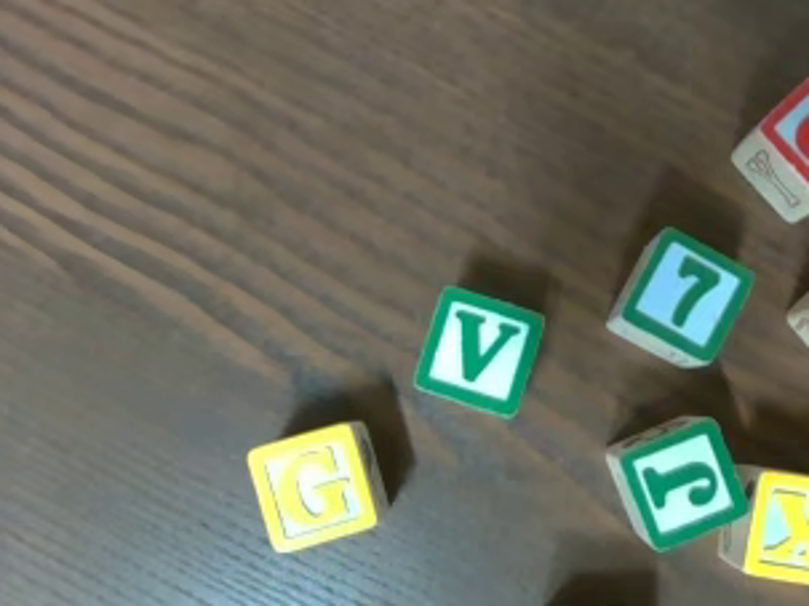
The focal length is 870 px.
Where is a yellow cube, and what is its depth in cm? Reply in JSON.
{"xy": [316, 468], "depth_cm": 24.1}
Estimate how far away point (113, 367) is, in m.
0.267
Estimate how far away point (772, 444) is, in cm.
27.8
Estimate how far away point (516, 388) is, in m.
0.243
